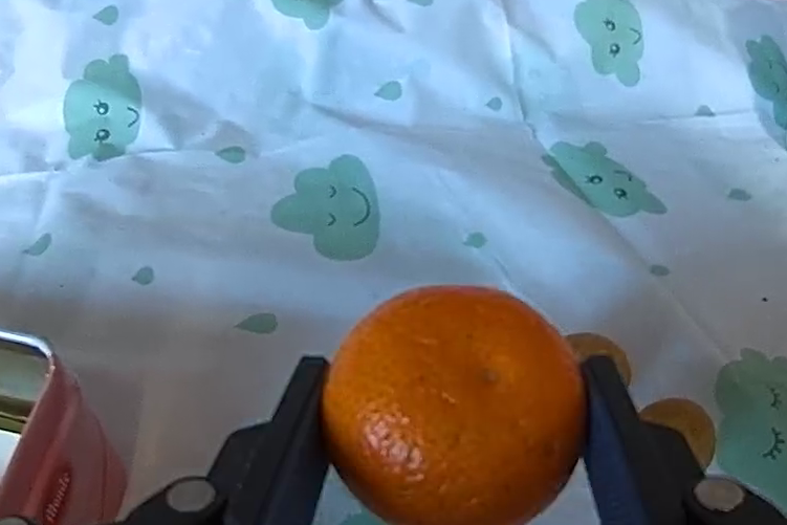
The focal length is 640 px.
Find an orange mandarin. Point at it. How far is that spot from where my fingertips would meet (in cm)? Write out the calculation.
Where the fingertips would meet: at (455, 378), depth ≈ 13.1 cm
Orange mandarin: at (454, 417), depth ≈ 9.3 cm
Ahead = object depth - fingertip depth = 9.3 - 13.1 = -3.8 cm
Right of the fingertips ≈ 0.0 cm
Down from the fingertips ≈ -0.4 cm
Distance = √(ahead² + right² + down²) = √((-3.8)² + 0.0² + (-0.4)²) = 3.8 cm
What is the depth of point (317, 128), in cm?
29.9
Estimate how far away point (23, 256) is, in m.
0.211
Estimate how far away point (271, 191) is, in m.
0.265
